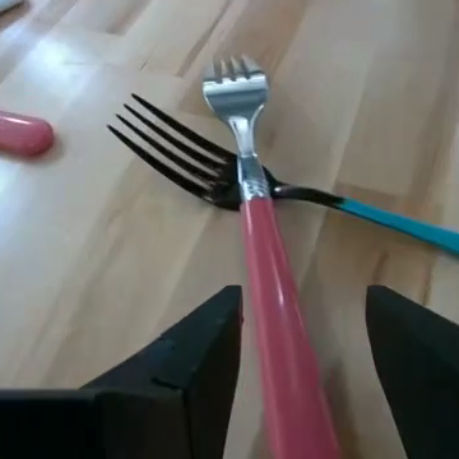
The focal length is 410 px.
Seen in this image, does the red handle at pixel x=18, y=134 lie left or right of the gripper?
left
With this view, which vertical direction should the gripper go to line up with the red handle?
up
